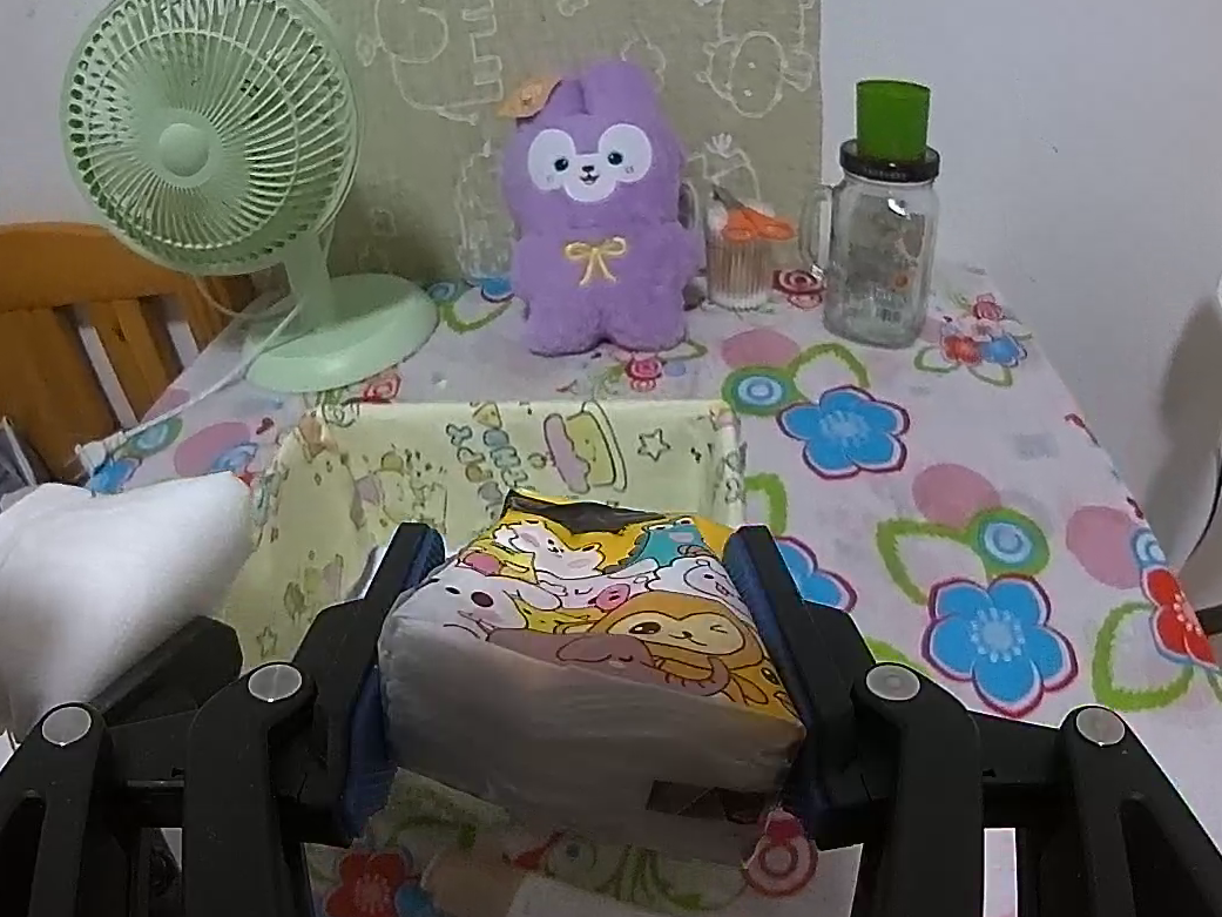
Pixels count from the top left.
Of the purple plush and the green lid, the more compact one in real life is the green lid.
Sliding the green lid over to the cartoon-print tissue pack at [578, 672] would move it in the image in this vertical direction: down.
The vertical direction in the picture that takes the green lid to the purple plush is down.
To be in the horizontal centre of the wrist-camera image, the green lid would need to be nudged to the left.
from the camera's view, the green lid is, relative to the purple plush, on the right.
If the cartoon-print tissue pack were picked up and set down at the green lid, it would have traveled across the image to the right.
